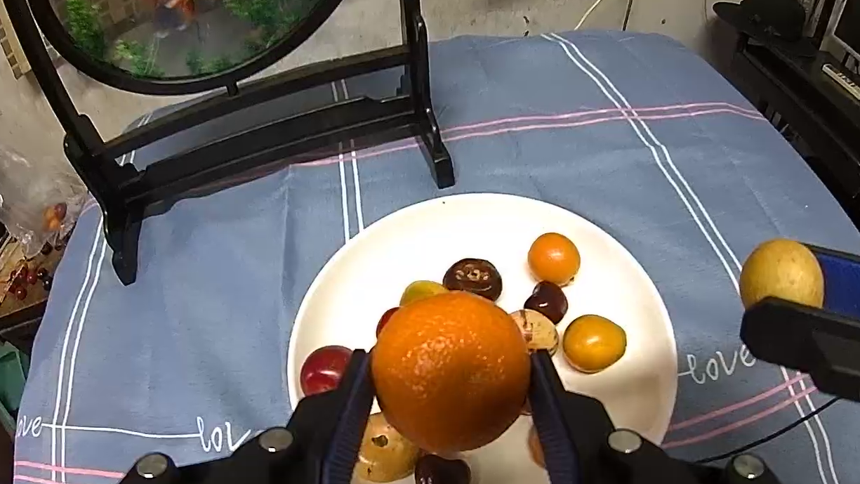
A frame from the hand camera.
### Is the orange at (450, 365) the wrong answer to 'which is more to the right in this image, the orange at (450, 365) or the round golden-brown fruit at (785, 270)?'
yes

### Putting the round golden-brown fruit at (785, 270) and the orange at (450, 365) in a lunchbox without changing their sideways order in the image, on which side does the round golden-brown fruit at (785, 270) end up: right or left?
right

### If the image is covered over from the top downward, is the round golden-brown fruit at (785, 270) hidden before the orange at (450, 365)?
yes

